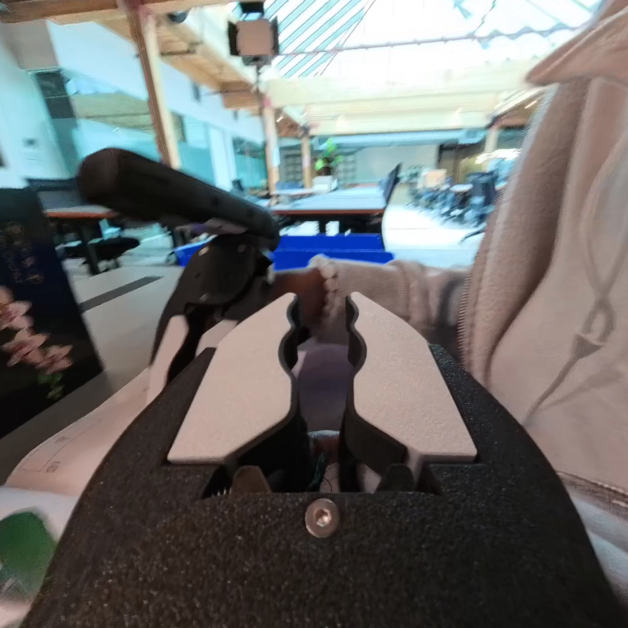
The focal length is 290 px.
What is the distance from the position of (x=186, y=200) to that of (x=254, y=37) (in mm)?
2262

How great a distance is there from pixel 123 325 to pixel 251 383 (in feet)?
1.510

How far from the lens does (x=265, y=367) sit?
86mm

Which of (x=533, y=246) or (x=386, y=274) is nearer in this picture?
(x=533, y=246)

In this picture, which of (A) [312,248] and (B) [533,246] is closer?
(B) [533,246]

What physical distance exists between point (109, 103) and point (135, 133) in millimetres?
452

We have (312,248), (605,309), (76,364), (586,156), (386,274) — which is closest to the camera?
(605,309)

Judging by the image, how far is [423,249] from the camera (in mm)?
4002

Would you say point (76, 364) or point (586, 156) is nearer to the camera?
point (586, 156)

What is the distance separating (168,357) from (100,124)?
20.284 ft

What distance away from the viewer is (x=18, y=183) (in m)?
4.132

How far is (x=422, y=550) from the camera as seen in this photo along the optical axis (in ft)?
0.147

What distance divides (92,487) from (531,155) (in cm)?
28.3

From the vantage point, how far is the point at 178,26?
4210 mm

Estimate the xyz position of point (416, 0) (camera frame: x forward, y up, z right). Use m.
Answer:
(4.163, 4.472, 1.476)

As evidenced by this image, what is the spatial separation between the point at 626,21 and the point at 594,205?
8.1 centimetres

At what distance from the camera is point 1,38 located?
12.866ft

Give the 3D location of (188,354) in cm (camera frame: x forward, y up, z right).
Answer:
(20.4, -2.8, -8.7)

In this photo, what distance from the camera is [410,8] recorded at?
4.291 m

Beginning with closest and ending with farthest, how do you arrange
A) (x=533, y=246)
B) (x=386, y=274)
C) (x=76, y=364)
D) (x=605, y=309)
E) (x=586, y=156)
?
(x=605, y=309)
(x=586, y=156)
(x=533, y=246)
(x=386, y=274)
(x=76, y=364)

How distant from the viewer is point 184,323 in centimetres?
20.6

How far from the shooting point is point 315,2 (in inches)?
171.71

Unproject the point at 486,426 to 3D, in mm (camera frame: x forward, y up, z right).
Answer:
(67, -27, 41)
